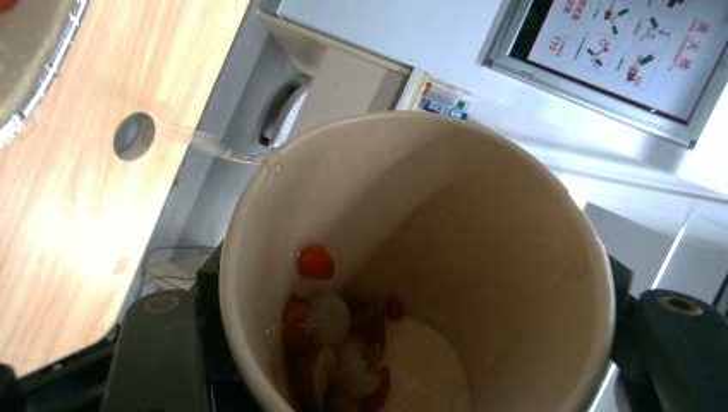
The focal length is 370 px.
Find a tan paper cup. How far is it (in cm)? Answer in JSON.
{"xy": [450, 227], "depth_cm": 11.8}
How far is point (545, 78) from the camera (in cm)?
134.0
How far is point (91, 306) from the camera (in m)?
0.400
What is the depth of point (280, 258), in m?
0.093
